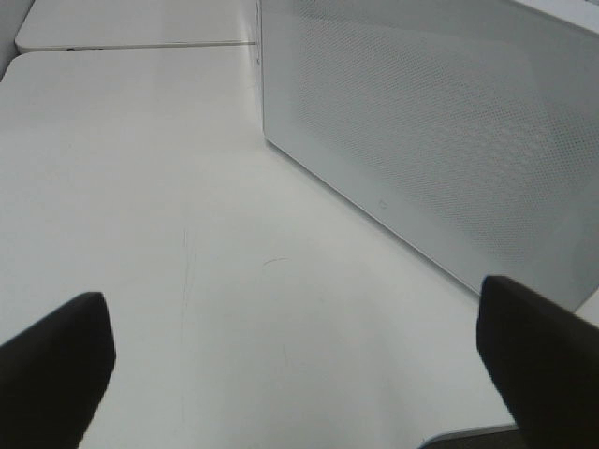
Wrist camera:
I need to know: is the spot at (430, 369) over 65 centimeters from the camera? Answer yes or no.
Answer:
No
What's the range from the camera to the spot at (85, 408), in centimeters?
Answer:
10.7 centimeters
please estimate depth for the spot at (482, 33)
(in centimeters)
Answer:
29.0 centimeters
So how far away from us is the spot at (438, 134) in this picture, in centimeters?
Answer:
35.7 centimeters
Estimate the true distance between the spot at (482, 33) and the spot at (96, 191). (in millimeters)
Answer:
405 millimeters
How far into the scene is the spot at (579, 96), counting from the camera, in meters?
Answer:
0.266 meters
